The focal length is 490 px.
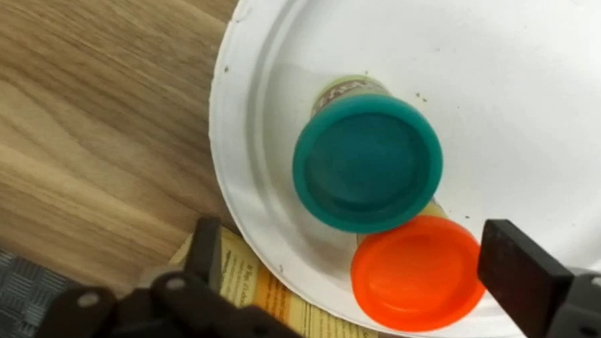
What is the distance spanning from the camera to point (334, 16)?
196mm

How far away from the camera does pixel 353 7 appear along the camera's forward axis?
0.196 m

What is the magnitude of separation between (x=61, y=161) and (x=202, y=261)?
145 millimetres

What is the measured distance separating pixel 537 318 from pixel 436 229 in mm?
50

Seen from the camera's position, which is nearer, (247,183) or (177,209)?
(247,183)

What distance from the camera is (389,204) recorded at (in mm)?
173

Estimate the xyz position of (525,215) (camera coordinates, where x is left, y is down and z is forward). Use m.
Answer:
(-0.104, 0.022, 0.238)

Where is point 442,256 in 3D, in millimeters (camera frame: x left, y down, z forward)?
(-51, 32, 185)

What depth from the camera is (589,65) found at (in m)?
0.206

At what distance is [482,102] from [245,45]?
103mm

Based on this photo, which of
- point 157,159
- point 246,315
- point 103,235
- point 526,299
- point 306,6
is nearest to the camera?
point 246,315

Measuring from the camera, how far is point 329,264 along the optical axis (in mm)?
235

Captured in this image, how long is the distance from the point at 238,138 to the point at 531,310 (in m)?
0.124

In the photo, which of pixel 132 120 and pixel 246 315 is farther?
pixel 132 120

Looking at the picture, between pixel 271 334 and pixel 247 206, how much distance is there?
0.131 metres

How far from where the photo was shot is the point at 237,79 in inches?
7.73

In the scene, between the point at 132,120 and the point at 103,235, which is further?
the point at 103,235

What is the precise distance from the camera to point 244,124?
0.676ft

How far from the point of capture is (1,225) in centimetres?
25.4

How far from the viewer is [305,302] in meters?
0.242

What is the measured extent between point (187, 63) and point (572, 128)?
167 mm

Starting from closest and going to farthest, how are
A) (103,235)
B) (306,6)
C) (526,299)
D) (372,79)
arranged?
(526,299), (306,6), (372,79), (103,235)

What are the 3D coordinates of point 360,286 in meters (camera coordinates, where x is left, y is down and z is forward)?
(-0.022, 0.045, 0.189)
